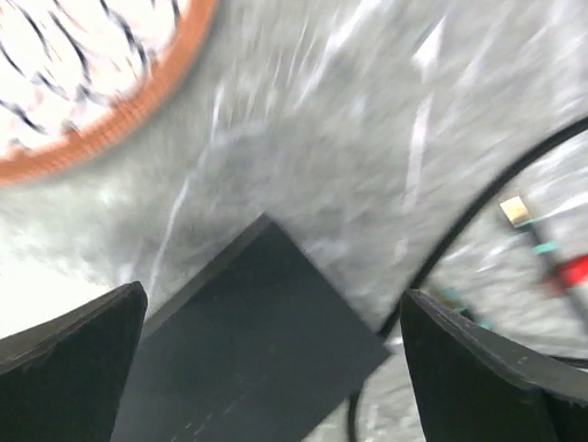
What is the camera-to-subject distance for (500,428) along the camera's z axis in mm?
77

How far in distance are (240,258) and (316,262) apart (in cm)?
5.3

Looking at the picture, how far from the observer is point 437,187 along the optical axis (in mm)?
255

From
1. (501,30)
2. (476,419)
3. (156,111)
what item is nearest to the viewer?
(476,419)

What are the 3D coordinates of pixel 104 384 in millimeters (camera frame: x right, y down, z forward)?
(-51, 44, 117)

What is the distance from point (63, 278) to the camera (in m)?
0.210

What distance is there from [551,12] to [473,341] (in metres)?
0.239

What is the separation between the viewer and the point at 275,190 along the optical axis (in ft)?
0.756

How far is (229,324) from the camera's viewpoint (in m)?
0.210

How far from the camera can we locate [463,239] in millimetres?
266

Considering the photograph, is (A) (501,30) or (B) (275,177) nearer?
(B) (275,177)

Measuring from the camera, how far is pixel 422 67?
0.790ft

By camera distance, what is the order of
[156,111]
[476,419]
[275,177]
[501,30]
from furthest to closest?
1. [501,30]
2. [275,177]
3. [156,111]
4. [476,419]

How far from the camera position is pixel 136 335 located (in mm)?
142

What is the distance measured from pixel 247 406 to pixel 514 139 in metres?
0.211

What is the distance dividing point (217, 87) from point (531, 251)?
21.3 centimetres

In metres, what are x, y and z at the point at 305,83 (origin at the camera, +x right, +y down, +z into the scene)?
(0.006, -0.068, 0.226)

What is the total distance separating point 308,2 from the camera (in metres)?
0.220

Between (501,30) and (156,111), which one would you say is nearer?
(156,111)

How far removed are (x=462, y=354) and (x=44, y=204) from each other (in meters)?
0.188

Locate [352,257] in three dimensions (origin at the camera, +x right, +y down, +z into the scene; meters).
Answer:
(0.032, 0.020, 0.248)

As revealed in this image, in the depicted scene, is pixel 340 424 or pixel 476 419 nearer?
pixel 476 419

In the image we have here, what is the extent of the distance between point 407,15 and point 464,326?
0.184 meters
